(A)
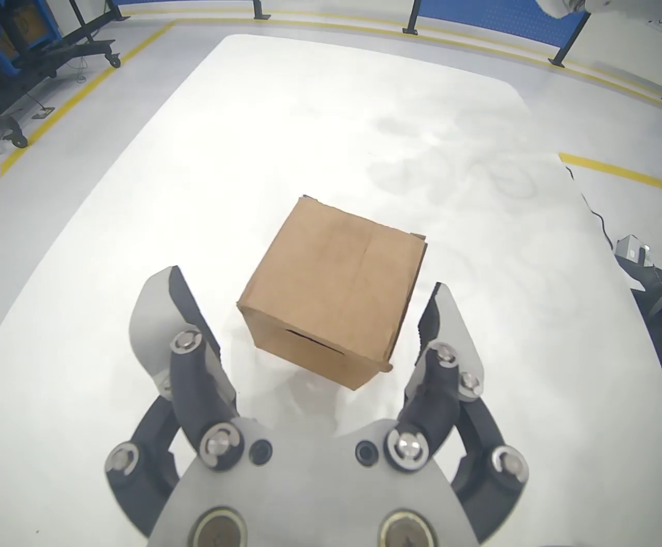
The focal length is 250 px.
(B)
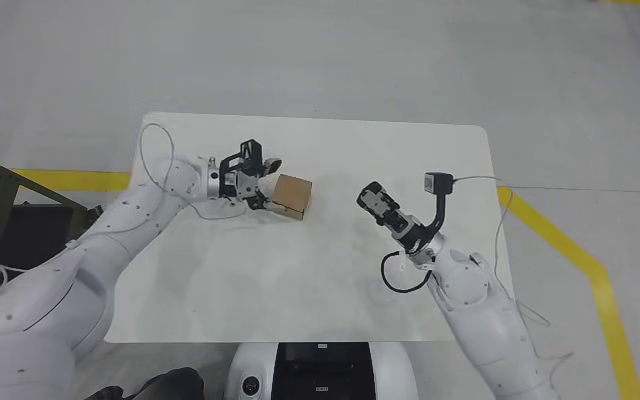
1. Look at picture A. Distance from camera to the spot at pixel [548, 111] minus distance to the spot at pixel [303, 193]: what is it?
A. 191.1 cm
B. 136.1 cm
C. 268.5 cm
B
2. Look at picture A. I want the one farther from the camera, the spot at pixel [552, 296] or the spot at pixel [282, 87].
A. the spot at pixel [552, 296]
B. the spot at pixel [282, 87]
B
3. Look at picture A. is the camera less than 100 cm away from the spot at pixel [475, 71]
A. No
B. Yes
A
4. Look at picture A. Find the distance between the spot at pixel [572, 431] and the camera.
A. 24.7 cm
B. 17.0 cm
B
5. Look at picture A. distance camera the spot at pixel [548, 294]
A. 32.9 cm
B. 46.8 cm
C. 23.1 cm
C
